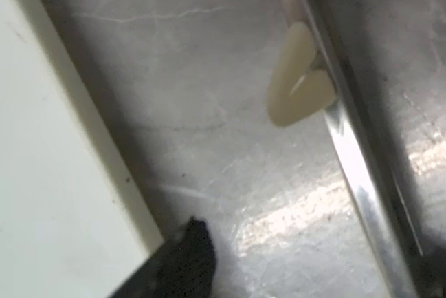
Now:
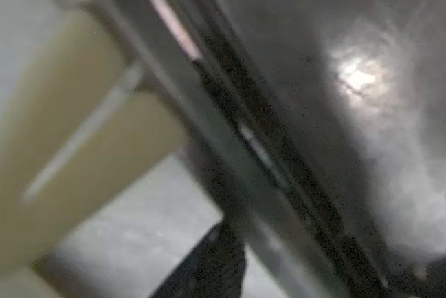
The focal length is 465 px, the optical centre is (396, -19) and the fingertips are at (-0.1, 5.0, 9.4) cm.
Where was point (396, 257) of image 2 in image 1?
[427, 240]
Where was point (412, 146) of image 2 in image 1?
[445, 145]
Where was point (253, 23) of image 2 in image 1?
[358, 54]
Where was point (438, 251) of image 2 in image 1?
out of view
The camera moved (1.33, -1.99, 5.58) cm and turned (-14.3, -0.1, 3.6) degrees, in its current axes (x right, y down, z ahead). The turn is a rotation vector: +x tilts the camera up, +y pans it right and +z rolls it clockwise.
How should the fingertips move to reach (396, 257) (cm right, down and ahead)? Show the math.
Match in image 1: (427, 240)
Lens distortion: small
Corrected for the turn = (427, 240) rotated by (14.3, 0.1, -3.6) degrees = (436, 102)
Disparity in y = 102 − 257 = -155 px
Pixels from centre = 102 − (-19) = 121 px
Depth = (focal length × move down − pixels from centre × move ahead) / disparity = (465 × (-1.99) − 121 × 5.58) / (-155) = (-925.35 − 675.18) / (-155) = -1600.53 / (-155) = 10.3 cm
Right of the camera ≈ 0.0 cm
Down from the camera ≈ 5.7 cm
From the fingertips = (right, down, depth) − fingertips = (0.0, 5.7, 10.3) − (-0.1, 5.0, 9.4) = (0.1, 0.7, 0.9) cm
Would the fingertips close on that exact spot? maybe
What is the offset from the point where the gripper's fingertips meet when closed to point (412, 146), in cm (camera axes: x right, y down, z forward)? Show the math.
Match in image 1: (445, 145)
Lens distortion: small
Corrected for the turn = (445, 145) rotated by (14.3, 0.1, -3.6) degrees = (449, 20)
Disparity in y = 20 − 146 = -126 px
Pixels from centre = 20 − (-19) = 39 px
Depth = (focal length × move down − pixels from centre × move ahead) / disparity = (465 × (-1.99) − 39 × 5.58) / (-126) = (-925.35 − 217.62) / (-126) = -1142.97 / (-126) = 9.1 cm
Right of the camera ≈ 0.3 cm
Down from the camera ≈ 3.0 cm
From the fingertips = (right, down, depth) − fingertips = (0.3, 3.0, 9.1) − (-0.1, 5.0, 9.4) = (0.4, -2.0, -0.3) cm
Would the fingertips close on that exact spot? no
